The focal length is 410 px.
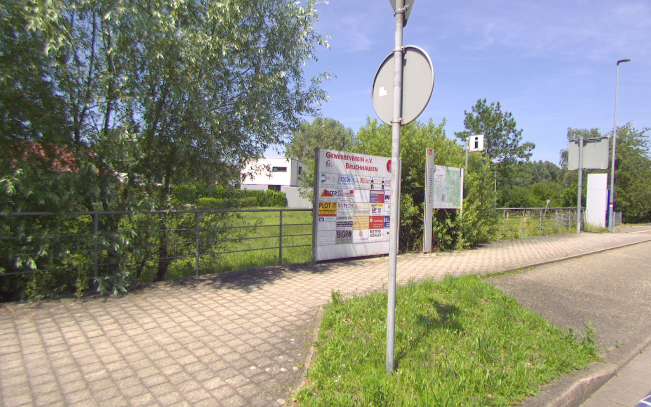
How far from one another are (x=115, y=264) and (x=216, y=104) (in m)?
2.76

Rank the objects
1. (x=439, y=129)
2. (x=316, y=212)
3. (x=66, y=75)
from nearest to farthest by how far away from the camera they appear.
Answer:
(x=66, y=75), (x=316, y=212), (x=439, y=129)

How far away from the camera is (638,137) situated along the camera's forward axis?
130 feet

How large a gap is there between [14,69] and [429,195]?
788 centimetres

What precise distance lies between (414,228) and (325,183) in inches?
173

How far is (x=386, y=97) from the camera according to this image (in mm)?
3315

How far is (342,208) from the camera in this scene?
8058 millimetres

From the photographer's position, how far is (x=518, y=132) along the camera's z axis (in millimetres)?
46883

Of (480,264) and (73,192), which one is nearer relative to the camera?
(73,192)

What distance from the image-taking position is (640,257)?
1060 centimetres

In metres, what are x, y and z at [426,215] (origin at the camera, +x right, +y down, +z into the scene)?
(2.36, 0.26, 9.58)

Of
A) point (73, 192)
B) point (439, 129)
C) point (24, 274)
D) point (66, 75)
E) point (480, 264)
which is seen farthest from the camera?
point (439, 129)

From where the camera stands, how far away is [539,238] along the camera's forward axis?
13.6 metres

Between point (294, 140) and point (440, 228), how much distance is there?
13.4ft

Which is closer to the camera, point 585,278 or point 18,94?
point 18,94

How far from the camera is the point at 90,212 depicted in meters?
5.31

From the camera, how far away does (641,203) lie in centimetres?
3767

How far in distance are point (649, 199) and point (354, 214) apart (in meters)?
41.7

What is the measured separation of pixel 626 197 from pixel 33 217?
44960mm

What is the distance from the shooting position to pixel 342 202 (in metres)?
8.07

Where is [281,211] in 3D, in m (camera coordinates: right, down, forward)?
(-0.81, 0.14, 7.63)

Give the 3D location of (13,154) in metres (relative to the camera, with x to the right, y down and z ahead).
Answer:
(-3.85, -0.59, 5.05)

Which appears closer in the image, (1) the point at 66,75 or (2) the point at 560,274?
(1) the point at 66,75
